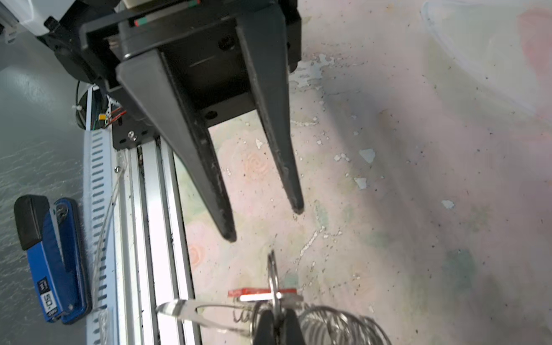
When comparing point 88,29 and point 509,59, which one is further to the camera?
point 509,59

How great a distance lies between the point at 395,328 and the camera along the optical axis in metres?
0.292

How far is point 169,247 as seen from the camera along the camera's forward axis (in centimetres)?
36.5

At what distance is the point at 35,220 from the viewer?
1.125ft

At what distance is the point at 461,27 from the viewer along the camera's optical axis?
0.400m

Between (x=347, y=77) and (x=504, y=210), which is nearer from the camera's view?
(x=504, y=210)

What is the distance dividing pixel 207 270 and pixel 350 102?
27.6 cm

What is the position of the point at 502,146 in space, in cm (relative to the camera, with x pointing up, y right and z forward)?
(2.9, 26.7, 33.5)

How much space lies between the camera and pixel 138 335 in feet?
1.087

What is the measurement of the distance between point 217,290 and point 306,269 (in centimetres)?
10.6

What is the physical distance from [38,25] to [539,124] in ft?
1.908

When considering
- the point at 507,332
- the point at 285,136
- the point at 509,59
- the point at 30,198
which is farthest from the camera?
the point at 509,59

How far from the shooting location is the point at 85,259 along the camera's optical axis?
374 mm

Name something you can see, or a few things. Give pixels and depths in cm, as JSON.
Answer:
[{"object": "blue stapler", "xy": [52, 261], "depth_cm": 33.6}]

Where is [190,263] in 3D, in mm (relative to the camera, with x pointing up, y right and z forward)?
(-104, -105, 351)

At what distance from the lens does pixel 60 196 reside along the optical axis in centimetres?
41.7

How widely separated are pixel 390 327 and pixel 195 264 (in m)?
0.225

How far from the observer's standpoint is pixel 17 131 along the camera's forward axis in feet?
1.570
